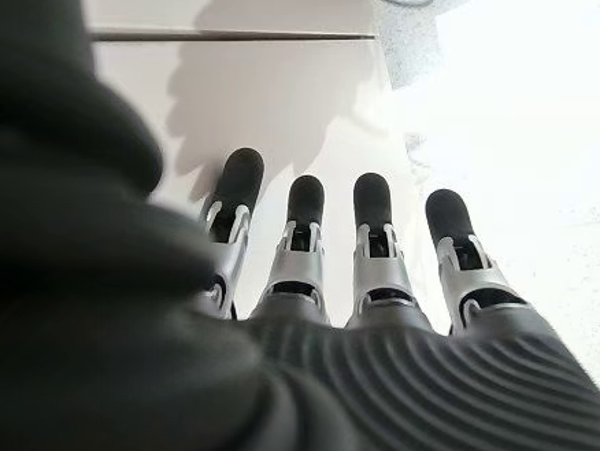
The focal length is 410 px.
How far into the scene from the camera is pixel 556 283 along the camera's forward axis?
535 mm

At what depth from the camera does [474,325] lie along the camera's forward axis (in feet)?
0.271

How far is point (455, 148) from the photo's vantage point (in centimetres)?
50.6

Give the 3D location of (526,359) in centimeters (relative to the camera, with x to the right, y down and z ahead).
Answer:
(3.7, 2.2, 6.9)

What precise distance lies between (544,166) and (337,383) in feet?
1.718

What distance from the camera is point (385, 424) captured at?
5.8 centimetres

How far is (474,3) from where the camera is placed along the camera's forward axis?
0.442 meters

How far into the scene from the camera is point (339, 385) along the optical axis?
2.46 inches

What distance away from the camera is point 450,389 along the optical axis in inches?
2.46

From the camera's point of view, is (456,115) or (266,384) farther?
(456,115)

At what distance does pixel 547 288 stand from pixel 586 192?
0.134 meters

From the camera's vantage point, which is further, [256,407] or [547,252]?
[547,252]

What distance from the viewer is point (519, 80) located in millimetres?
460

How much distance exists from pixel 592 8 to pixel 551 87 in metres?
0.085

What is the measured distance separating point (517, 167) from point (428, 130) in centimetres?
11.6

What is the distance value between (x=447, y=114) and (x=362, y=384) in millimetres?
489

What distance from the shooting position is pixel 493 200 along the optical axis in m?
0.519

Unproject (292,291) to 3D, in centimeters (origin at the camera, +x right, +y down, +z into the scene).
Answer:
(-0.2, 1.5, 9.7)

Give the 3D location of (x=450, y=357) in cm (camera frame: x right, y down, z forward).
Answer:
(2.4, 2.1, 6.8)

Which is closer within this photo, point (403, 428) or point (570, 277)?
point (403, 428)

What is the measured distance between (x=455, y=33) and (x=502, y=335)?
1.554 feet
